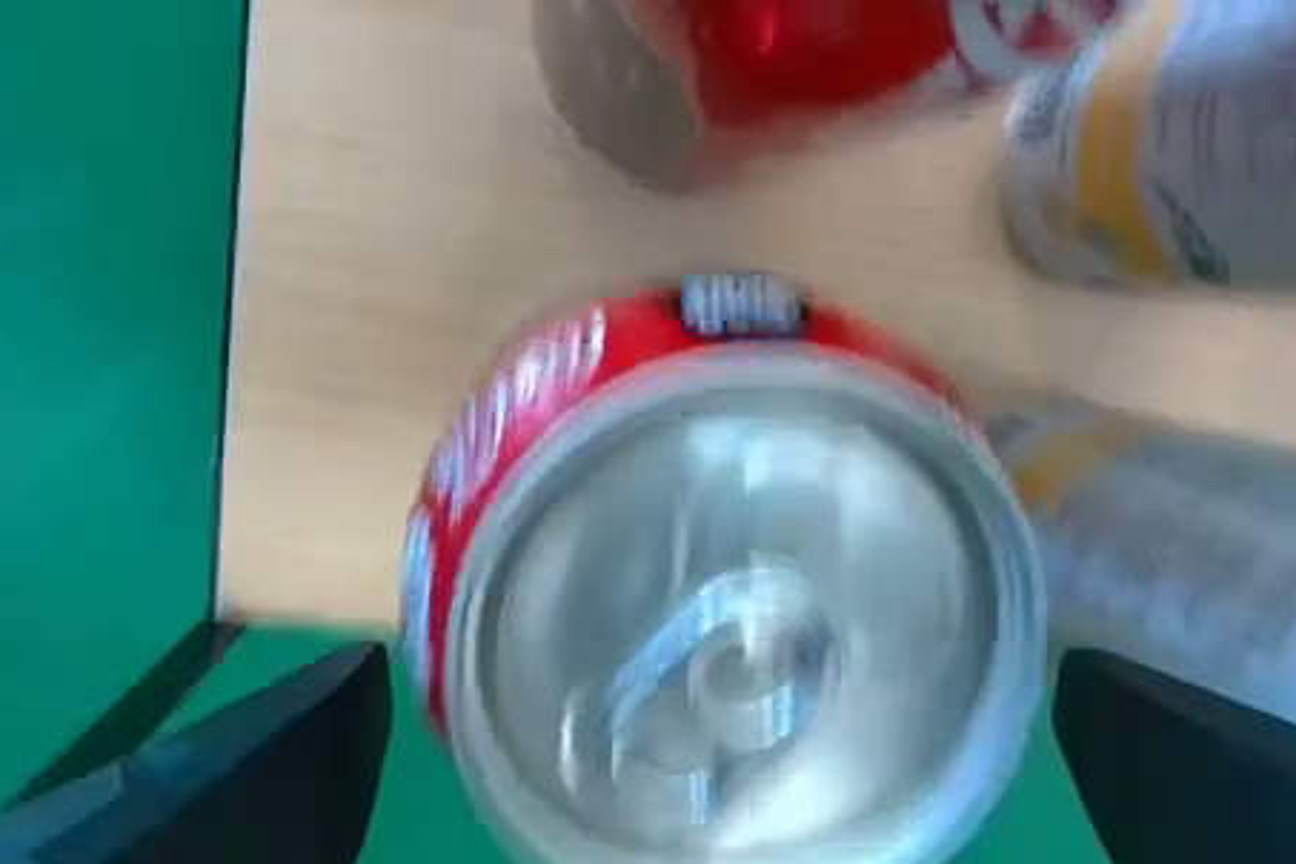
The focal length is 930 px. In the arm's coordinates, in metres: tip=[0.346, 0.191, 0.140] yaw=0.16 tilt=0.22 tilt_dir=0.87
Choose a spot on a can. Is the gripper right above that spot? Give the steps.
Can: at (728, 633)
Going straight down, the gripper lands at: (729, 686)
Gap right in the picture: about -0.002 m
Gap up in the picture: about 0.008 m
Picture right, in the arm's axes = (cos(yaw), sin(yaw)) = (cos(0.16), sin(0.16)) = (0.987, 0.159)
Picture up, in the arm's axes = (-sin(yaw), cos(yaw)) = (-0.159, 0.987)
Move = gap right * picture right + gap up * picture up = -0.002 * (0.987, 0.159) + 0.008 * (-0.159, 0.987) = (-0.003, 0.008) m
Target = tip + move = (0.346, 0.191) + (-0.003, 0.008) = (0.343, 0.199) m
Distance to move = sqrt((-0.003)^2 + 0.008^2) = 0.009 m
Lined up (within 0.02 m)? 0.009 < 0.02, so yes
